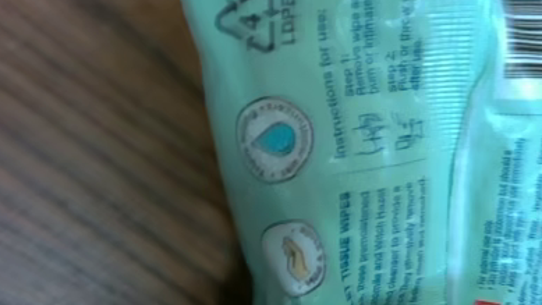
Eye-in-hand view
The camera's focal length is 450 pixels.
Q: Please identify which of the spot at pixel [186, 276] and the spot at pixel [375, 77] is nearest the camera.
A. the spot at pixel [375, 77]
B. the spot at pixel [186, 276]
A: A. the spot at pixel [375, 77]
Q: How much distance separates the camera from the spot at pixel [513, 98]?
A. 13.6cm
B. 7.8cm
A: B. 7.8cm
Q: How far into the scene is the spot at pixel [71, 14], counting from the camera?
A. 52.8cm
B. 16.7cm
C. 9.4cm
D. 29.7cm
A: C. 9.4cm
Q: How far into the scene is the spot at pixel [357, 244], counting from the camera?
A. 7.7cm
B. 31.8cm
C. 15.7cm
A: A. 7.7cm
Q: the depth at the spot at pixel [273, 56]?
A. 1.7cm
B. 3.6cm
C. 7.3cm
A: C. 7.3cm
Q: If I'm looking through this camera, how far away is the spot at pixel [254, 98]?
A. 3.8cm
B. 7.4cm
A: B. 7.4cm
